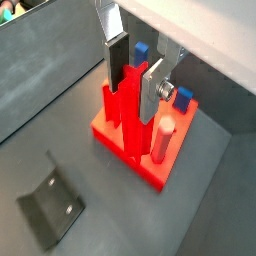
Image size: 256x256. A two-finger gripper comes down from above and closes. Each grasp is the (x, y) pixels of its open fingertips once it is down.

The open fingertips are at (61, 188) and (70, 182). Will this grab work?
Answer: No

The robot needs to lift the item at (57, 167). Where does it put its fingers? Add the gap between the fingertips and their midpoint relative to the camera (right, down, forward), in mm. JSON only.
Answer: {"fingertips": [[52, 172], [62, 162]], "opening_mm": 30, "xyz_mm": [-170, 74, 391]}

